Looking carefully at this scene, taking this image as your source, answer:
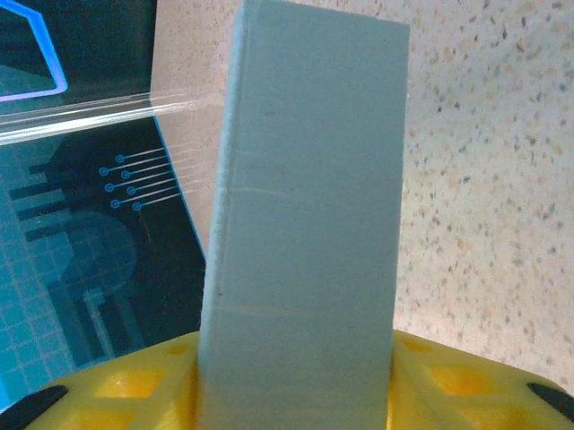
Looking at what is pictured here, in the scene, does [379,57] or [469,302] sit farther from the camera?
[469,302]

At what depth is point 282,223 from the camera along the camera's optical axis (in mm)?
76

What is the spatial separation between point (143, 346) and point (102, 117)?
48.7 centimetres

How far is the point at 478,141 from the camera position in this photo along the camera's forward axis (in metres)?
0.140

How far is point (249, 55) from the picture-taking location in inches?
3.02

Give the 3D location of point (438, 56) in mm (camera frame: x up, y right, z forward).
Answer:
(67, 62, 143)

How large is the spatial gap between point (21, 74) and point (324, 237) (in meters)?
0.705

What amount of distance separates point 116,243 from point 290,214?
75.4 centimetres

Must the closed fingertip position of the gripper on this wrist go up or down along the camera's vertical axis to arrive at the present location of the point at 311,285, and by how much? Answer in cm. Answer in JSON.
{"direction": "up", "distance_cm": 2.0}

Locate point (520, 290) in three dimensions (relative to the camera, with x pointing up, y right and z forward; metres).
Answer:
(-0.030, 0.096, 0.144)

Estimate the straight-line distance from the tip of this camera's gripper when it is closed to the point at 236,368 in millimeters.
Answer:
23

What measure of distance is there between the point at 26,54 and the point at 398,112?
0.654 m

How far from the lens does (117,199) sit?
0.747 metres

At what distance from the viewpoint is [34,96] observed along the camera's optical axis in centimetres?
63.5

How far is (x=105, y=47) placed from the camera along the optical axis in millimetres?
566

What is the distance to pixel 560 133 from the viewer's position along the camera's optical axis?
11.5 cm

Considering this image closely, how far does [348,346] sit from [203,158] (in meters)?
0.462

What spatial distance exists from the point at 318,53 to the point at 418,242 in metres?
0.134

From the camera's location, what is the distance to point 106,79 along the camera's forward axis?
0.658 meters

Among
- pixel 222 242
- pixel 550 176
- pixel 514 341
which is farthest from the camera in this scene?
pixel 514 341

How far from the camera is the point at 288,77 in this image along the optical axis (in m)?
0.077

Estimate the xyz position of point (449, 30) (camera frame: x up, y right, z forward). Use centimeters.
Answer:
(7.4, 6.3, 13.6)

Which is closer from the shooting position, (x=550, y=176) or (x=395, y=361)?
(x=395, y=361)

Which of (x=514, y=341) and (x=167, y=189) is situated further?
(x=167, y=189)

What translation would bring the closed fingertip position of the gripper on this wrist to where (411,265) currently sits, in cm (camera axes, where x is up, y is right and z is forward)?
(0.8, 6.8, 10.4)

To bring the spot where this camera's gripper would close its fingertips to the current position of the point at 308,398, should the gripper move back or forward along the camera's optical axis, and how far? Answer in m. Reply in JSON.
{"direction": "back", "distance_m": 0.018}

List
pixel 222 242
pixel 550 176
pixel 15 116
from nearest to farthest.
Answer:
pixel 222 242 → pixel 550 176 → pixel 15 116
